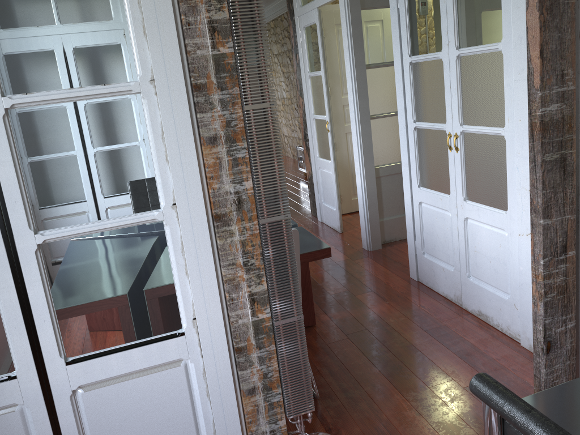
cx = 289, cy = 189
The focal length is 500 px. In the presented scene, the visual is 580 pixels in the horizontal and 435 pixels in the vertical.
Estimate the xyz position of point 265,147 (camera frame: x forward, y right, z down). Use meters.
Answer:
(1.73, -0.08, -0.14)

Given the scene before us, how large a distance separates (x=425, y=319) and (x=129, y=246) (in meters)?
2.10

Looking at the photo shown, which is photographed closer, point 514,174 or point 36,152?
point 36,152

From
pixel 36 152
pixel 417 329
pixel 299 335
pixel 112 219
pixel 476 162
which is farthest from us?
pixel 417 329

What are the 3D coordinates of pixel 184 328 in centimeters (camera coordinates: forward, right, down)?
(179, -38, 50)

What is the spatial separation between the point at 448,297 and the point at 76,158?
2.61 m

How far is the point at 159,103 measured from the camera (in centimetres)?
163

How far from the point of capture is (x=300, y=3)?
5.01m

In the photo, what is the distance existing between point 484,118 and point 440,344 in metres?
1.29

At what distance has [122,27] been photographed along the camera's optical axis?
1583 millimetres

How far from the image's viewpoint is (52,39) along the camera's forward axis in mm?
1530

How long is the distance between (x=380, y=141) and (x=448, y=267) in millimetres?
1487

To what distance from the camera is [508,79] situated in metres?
2.48

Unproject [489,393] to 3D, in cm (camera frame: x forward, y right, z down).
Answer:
(83, 33, 34)

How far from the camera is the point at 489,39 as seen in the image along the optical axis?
8.48 feet

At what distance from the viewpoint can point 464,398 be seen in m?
2.37

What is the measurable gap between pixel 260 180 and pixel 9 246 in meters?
0.82

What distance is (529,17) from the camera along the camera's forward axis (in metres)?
1.94

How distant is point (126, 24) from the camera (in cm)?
159

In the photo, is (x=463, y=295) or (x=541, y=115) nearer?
(x=541, y=115)

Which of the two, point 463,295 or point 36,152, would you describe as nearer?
point 36,152

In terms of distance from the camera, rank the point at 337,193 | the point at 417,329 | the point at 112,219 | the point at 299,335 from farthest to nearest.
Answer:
the point at 337,193
the point at 417,329
the point at 299,335
the point at 112,219

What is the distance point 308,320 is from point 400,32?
200cm
